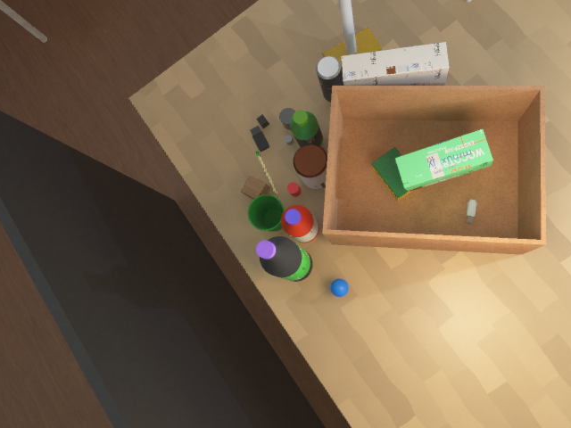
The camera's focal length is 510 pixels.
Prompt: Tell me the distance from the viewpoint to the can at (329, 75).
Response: About 107.0 cm.

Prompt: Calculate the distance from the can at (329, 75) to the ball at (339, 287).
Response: My estimate is 44.6 cm.

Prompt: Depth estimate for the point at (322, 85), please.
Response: Roughly 111.7 cm.

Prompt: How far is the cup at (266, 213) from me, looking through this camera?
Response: Roughly 117.8 cm from the viewpoint.

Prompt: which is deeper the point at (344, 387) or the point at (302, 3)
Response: It's the point at (302, 3).

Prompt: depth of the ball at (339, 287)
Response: Looks like 108.1 cm.

